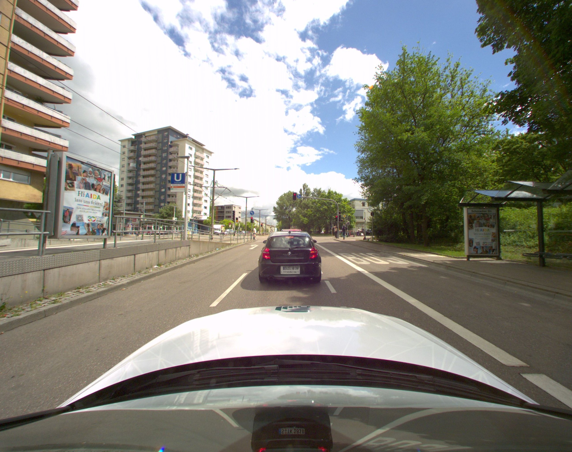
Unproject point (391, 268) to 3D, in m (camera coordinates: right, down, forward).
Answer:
(3.65, 1.56, 7.71)

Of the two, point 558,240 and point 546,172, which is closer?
point 558,240

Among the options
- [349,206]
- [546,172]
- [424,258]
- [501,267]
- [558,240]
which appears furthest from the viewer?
[349,206]

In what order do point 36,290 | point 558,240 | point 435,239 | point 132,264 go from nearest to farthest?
1. point 36,290
2. point 132,264
3. point 558,240
4. point 435,239

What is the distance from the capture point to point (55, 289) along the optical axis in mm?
4420

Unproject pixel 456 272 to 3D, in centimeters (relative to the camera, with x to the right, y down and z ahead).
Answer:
(547, 153, 703)

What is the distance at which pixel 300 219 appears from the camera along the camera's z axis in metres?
70.7

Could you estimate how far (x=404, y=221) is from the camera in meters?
20.5

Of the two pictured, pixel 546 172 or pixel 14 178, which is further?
pixel 546 172

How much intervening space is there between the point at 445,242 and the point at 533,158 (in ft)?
45.9

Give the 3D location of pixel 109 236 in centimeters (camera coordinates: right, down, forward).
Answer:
(-491, 30, 583)

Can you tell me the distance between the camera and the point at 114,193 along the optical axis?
19.6 feet

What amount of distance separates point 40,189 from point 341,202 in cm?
5405

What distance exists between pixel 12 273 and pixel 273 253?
4752 millimetres

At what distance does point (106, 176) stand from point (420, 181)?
59.1 feet

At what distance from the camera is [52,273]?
14.3 ft

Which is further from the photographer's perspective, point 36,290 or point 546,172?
point 546,172

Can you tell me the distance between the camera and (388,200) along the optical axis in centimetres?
1675

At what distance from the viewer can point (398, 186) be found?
1490cm

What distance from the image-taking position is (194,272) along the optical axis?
24.5 feet

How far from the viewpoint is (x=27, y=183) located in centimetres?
2179

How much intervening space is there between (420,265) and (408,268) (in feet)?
3.46

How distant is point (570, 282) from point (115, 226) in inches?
468
